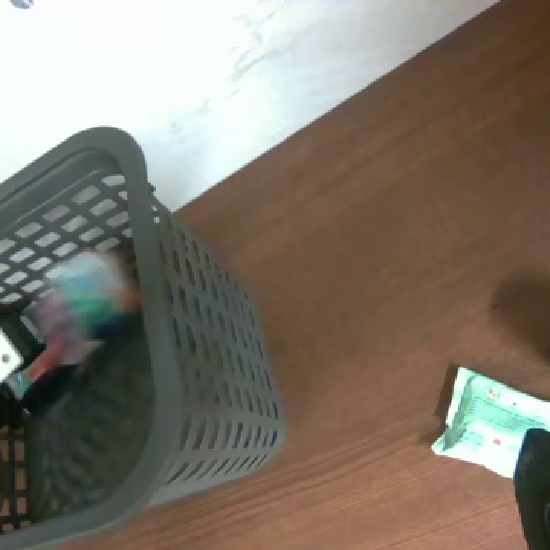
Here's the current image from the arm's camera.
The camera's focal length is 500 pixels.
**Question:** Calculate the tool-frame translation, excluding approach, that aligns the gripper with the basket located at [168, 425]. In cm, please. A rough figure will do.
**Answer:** To center the basket located at [168, 425] on the tool axis, the gripper moves 6cm to the left and 13cm down.

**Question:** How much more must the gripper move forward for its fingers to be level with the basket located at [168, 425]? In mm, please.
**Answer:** The fingertips would come level with the basket located at [168, 425] after a forward move of 150mm.

